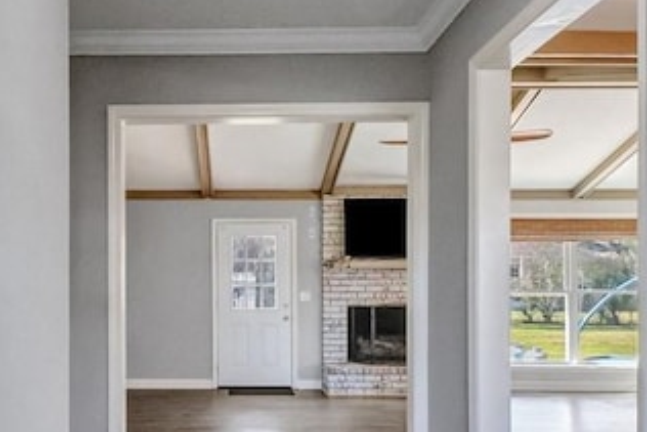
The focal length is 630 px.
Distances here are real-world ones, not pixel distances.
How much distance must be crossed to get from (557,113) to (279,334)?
12.1ft

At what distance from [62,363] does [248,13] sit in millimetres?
1793

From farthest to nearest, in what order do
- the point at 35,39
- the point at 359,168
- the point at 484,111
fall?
the point at 359,168, the point at 484,111, the point at 35,39

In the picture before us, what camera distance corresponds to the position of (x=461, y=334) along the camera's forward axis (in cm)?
277

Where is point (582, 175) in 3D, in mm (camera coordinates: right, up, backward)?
(2808, 421, -7518)

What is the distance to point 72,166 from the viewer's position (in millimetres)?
3100

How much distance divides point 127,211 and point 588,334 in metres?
5.59

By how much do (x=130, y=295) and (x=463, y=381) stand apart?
17.7 ft

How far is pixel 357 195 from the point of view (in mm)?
7441

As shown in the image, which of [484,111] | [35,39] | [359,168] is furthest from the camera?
[359,168]

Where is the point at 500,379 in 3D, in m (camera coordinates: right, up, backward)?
(0.70, -0.67, -2.63)

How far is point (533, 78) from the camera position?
13.6 ft

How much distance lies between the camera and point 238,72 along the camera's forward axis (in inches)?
127

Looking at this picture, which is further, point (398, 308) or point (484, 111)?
point (398, 308)

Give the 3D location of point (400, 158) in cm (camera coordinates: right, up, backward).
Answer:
(76, 58, -688)

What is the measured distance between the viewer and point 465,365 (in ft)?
8.93

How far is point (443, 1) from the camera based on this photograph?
2.89 metres

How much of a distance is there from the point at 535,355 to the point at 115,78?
247 inches

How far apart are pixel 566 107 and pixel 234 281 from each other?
3.86 meters

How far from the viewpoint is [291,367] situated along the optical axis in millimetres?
7332

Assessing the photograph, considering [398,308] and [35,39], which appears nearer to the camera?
[35,39]

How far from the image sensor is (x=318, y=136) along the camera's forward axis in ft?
20.8

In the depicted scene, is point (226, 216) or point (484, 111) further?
point (226, 216)
